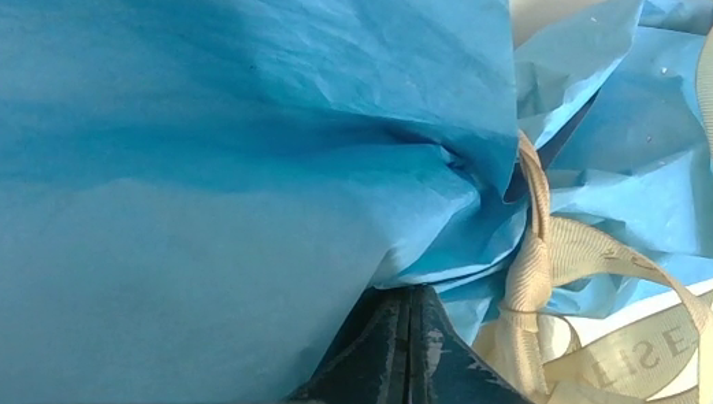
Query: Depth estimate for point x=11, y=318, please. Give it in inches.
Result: 4.1 inches
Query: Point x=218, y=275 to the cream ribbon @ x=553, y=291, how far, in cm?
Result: 9.2 centimeters
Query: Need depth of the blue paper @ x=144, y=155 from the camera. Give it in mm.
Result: 115 millimeters
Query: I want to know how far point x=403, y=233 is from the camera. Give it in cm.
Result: 11.7 centimeters
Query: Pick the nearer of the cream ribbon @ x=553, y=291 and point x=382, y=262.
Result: point x=382, y=262
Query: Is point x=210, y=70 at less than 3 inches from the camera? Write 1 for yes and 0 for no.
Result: 0
